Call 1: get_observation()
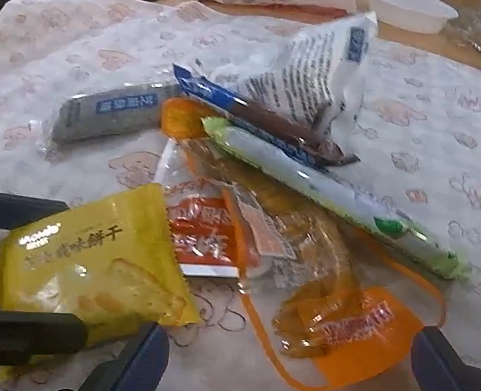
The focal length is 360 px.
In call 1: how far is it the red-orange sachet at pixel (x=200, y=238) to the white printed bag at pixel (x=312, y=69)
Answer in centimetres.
10.1

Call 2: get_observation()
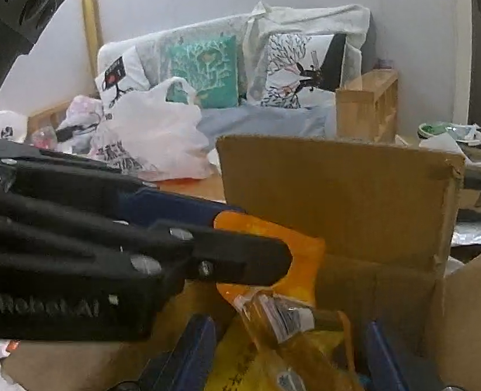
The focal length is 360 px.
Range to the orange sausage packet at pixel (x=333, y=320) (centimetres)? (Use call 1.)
11.5

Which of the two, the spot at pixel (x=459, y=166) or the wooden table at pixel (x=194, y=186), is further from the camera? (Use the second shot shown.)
wooden table at pixel (x=194, y=186)

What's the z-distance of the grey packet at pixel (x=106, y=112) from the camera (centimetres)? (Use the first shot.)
23.4

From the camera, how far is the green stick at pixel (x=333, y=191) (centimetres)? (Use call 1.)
15.4

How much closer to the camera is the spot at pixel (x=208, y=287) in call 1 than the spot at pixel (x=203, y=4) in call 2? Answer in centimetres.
169.9

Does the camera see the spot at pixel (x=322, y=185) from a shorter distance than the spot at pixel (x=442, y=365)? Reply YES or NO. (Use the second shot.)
NO

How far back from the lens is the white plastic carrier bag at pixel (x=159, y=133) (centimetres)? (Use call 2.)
61.0

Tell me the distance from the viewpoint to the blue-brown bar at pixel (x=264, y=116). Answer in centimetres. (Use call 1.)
17.4

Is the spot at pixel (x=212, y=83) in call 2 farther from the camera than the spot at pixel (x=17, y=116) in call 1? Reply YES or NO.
YES

